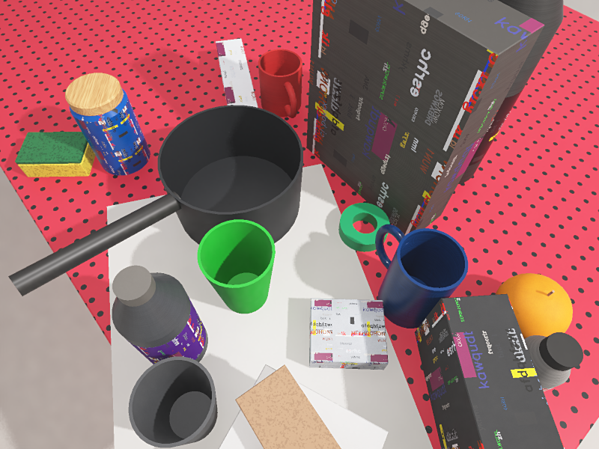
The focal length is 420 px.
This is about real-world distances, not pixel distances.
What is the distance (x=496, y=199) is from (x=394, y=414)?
327 millimetres

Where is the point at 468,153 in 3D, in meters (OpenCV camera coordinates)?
(0.179, -0.075, 0.442)

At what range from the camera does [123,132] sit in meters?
0.53

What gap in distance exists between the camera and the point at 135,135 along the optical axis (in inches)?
21.73

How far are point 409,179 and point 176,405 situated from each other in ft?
1.14

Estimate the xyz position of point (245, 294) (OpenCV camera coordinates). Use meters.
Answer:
(-0.054, 0.070, 0.417)

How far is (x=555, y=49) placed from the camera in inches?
30.23

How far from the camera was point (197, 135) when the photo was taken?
547 mm

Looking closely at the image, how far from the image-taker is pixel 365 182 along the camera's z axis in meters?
0.55

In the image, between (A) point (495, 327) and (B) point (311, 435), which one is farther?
(A) point (495, 327)

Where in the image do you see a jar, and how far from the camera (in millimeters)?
(108, 123), 506 millimeters

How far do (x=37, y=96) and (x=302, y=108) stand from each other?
0.43 metres

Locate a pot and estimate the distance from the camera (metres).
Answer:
(207,177), 0.586 metres

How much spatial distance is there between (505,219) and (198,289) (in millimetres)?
412

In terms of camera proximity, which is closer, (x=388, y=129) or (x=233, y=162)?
(x=388, y=129)

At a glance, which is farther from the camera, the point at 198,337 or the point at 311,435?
the point at 198,337

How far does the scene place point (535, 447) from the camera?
0.32 metres

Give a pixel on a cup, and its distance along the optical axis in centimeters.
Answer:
(174,403), 42.6 centimeters

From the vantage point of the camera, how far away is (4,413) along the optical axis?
1097 mm

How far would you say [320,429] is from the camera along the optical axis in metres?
0.34
